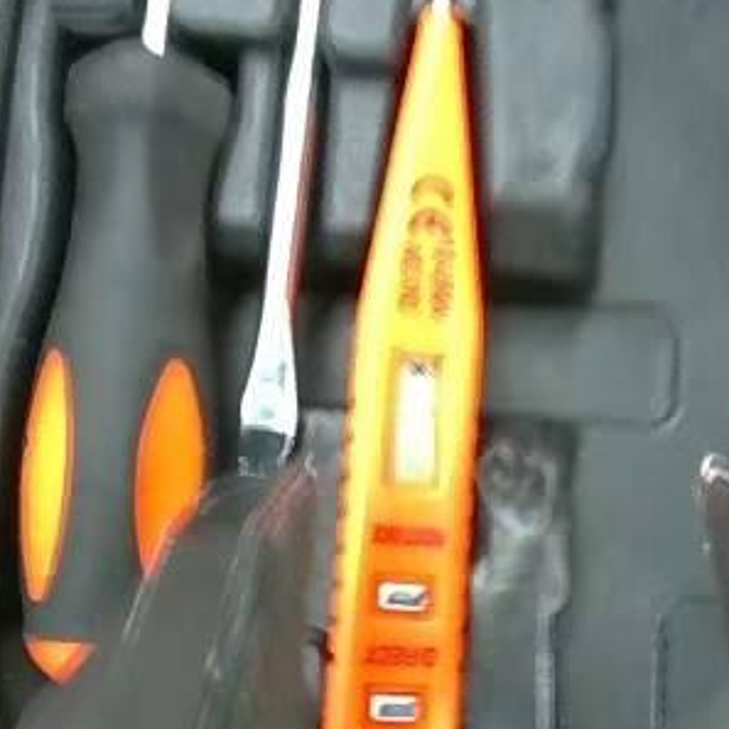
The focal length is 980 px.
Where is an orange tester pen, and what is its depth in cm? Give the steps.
Pixel: (408, 494)
Edges: (356, 326), (483, 333)
Size in the image = √((483 - 356)² + (333 - 326)²) = 127 px
Real size ≈ 1.9 cm
Distance from the camera = focal length × real size / size in the image = 980 × 1.9 / 127 = 14.7 cm
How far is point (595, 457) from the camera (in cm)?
15.5
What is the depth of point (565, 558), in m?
0.152
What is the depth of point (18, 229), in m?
0.133
